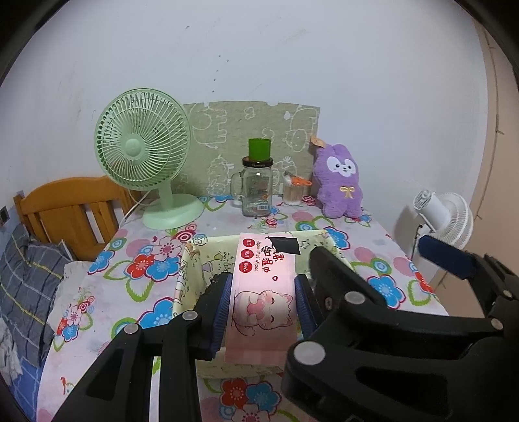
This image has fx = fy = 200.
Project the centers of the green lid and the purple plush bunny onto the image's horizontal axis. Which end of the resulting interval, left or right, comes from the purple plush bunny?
right
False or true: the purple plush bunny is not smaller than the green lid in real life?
true
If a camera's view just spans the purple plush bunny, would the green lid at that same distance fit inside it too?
yes
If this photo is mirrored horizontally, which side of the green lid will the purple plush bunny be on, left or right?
left
